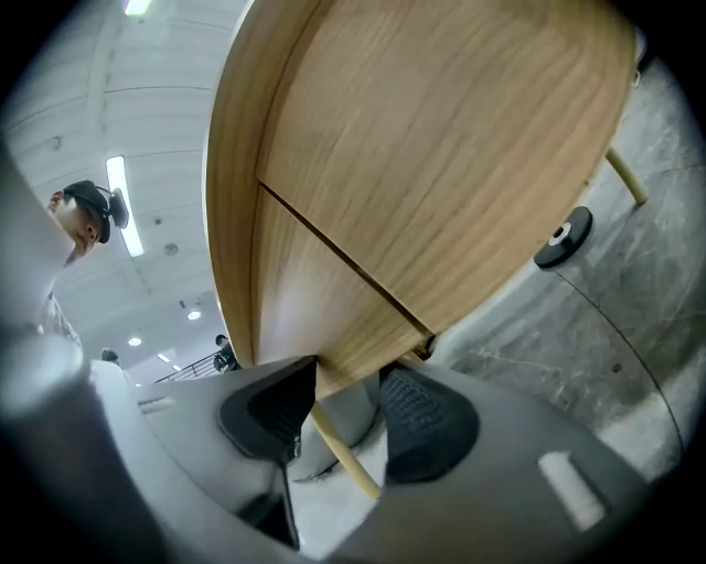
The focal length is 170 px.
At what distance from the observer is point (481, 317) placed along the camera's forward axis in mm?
571

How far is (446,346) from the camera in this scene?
0.66 meters

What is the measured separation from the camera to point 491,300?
595mm

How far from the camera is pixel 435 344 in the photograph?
0.79 meters

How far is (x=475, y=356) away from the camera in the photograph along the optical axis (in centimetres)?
42.6

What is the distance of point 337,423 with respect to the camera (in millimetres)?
470

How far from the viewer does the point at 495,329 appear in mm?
429

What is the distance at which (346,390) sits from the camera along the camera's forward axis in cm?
53.8
